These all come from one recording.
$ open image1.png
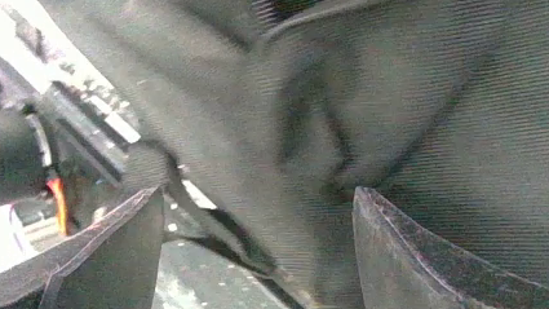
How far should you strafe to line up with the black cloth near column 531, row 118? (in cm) right 7.2
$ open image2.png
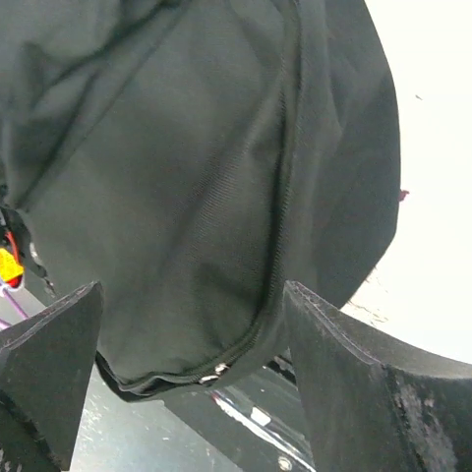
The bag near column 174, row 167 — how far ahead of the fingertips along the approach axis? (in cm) 7.6
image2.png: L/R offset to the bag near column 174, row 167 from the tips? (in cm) left 1.0
